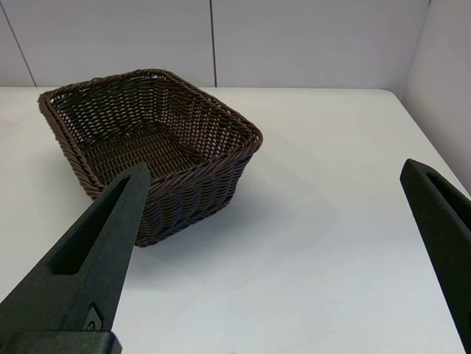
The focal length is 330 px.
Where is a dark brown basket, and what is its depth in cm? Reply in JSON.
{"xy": [134, 117], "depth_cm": 54.4}
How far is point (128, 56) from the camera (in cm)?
68.4
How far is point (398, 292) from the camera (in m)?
0.33
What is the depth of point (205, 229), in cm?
39.9
